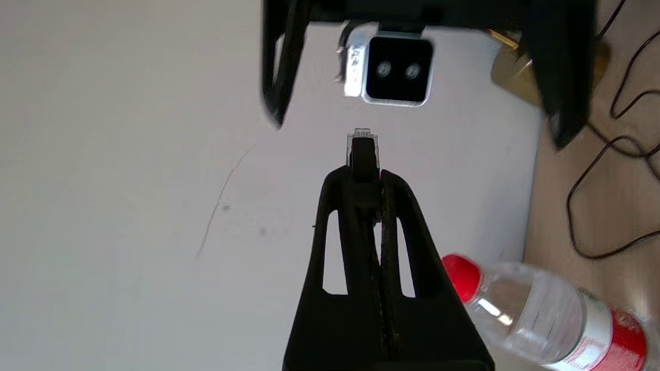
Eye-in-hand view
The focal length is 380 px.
### From where this photo was taken, how far away is the point at (x=321, y=124)? I need it in centimeters.
48.0 centimetres

### Between the point at (x=83, y=187) and the point at (x=133, y=11), what's the distance? I need it in centimeters.
23.0 centimetres

### What distance is the point at (x=102, y=47) from the camera at? I need it in centimeters.
44.0 centimetres

### Looking at this photo, what's the depth of the point at (x=70, y=89)? I need it in centimeters.
41.4 centimetres

### Measure the point at (x=72, y=367) to the point at (x=321, y=124), straight line. I need it in centimeters.
35.4 centimetres

### From where this photo was taken, how far away is the point at (x=72, y=367)? I need it in centimeters.
32.5 centimetres

